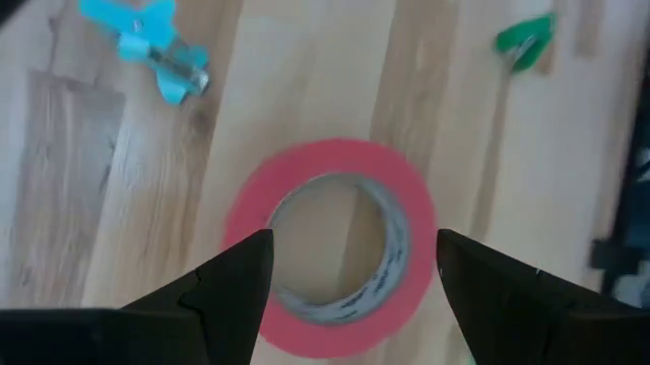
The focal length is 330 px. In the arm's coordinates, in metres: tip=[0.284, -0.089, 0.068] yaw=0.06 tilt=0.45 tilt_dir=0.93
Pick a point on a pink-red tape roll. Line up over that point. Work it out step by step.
Pink-red tape roll: pixel (330, 248)
Going straight down, the gripper lands at: (302, 217)
Offset right in the picture ≈ 0.018 m
Offset up in the picture ≈ -0.019 m
Picture right, in the arm's axes = (cos(yaw), sin(yaw)) = (cos(0.06), sin(0.06)) = (0.998, 0.060)
Picture up, in the arm's axes = (-sin(yaw), cos(yaw)) = (-0.060, 0.998)
Move = offset right · picture right + offset up · picture up = 0.018 · (0.998, 0.060) + (-0.019) · (-0.060, 0.998) = (0.019, -0.018) m
Target = tip + move = (0.284, -0.089) + (0.019, -0.018) = (0.303, -0.107) m
Length of the move = √(0.019² + (-0.018)²) = 0.026 m
Lined up to begin with (within 0.02 m)? 0.026 ≥ 0.02, so no
